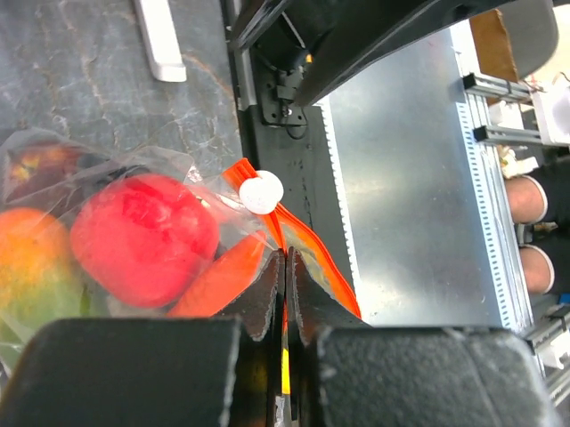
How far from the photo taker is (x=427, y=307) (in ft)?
1.81

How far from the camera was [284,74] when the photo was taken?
1.483 ft

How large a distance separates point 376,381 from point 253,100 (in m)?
0.44

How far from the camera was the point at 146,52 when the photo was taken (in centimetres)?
37.4

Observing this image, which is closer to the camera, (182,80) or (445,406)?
(445,406)

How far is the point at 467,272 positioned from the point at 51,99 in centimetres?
65.4

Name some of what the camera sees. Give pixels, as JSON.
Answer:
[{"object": "orange zipper", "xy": [313, 242]}]

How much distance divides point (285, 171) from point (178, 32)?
20.3 centimetres

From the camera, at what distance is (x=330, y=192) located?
1.568 ft

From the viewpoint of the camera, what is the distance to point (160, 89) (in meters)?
0.38

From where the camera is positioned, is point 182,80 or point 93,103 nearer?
point 93,103

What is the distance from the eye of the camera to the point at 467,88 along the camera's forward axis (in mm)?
712

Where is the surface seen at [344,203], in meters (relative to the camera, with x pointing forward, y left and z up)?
(0.490, -0.076, 0.016)

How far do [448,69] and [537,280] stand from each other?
1.713 ft

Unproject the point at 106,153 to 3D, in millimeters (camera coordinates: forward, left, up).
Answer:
(337, 179, 60)

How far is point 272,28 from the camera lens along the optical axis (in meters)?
0.40

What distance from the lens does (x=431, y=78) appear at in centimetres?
66.2

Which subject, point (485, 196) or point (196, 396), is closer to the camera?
point (196, 396)
